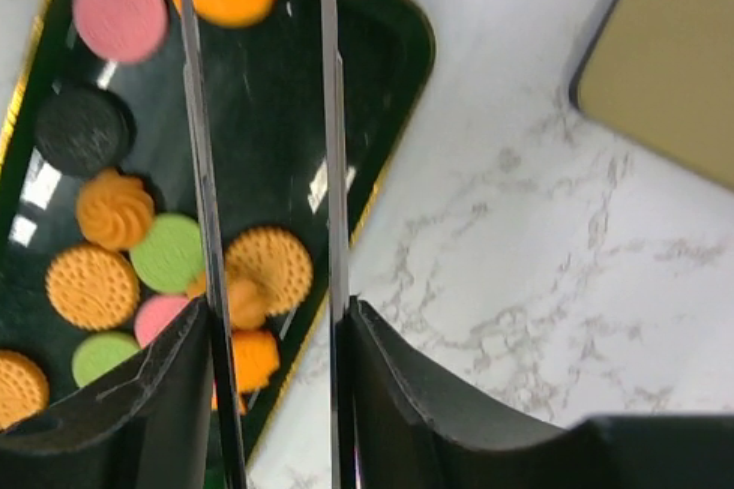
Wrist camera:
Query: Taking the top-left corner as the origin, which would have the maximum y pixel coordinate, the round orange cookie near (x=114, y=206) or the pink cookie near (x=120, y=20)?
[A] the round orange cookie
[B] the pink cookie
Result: A
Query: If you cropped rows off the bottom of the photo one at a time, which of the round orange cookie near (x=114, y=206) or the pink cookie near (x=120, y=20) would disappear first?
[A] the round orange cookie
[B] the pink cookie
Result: A
